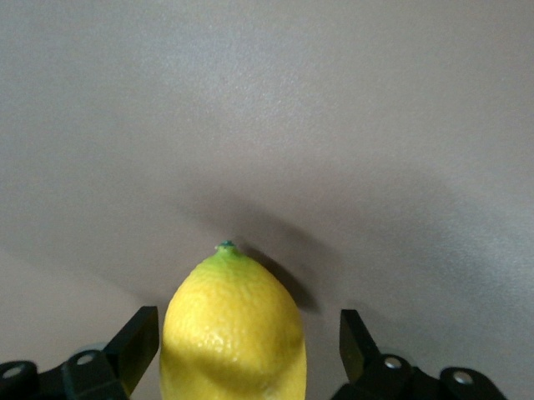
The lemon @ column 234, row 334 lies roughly 4.7 centimeters from the fingertips.
